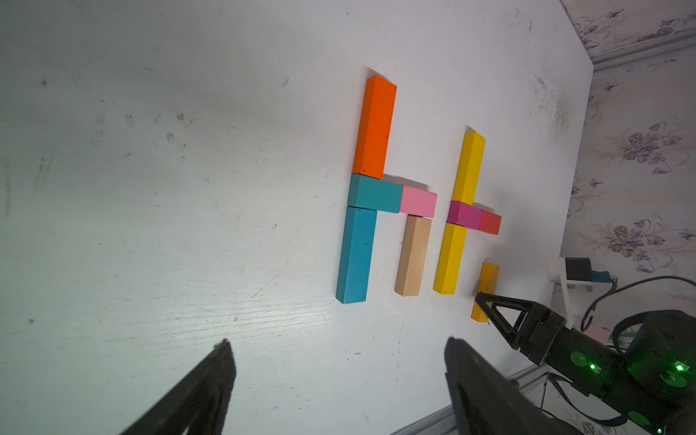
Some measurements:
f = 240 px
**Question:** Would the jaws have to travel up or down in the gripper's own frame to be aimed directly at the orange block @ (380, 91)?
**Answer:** up

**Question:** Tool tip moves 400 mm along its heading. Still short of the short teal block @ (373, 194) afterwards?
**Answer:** no

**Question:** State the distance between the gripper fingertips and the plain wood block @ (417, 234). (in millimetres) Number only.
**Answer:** 209

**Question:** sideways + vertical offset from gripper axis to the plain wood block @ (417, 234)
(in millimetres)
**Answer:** right by 85, then down by 60

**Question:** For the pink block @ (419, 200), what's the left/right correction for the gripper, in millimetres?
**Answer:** right by 86

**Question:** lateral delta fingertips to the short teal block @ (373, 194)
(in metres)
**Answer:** right by 0.029

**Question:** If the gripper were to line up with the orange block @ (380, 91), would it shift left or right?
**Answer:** right

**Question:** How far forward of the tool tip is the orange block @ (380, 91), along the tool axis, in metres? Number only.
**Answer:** 0.197

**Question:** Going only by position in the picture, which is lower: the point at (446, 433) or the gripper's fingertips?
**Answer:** the point at (446, 433)

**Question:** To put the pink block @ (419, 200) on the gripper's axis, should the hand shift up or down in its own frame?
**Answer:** down

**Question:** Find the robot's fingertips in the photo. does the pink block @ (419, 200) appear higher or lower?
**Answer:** higher

